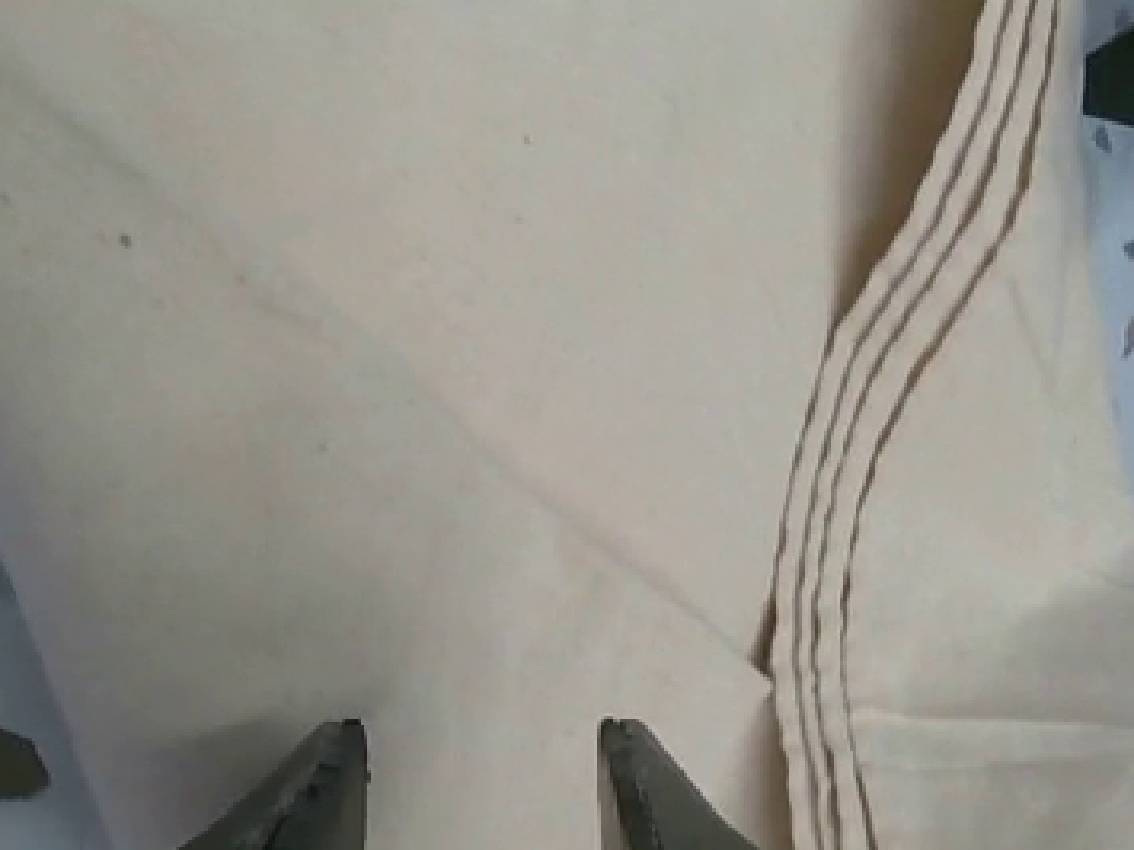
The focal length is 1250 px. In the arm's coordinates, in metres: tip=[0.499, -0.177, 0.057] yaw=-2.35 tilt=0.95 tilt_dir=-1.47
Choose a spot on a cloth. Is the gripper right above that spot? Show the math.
Cloth: pixel (388, 161)
Spot straight below the gripper: (324, 676)
Offset right in the picture ≈ 0.016 m
Offset up in the picture ≈ 0.071 m
Picture right, in the arm's axes = (cos(yaw), sin(yaw)) = (cos(-2.35), sin(-2.35)) = (-0.703, -0.711)
Picture up, in the arm's axes = (-sin(yaw), cos(yaw)) = (0.711, -0.703)
Move = offset right × picture right + offset up × picture up = 0.016 × (-0.703, -0.711) + 0.071 × (0.711, -0.703) = (0.039, -0.061) m
Target = tip + move = (0.499, -0.177) + (0.039, -0.061) = (0.538, -0.238) m
Length of the move = √(0.039² + (-0.061)²) = 0.072 m
Lined up (within 0.02 m)? 0.072 ≥ 0.02, so no
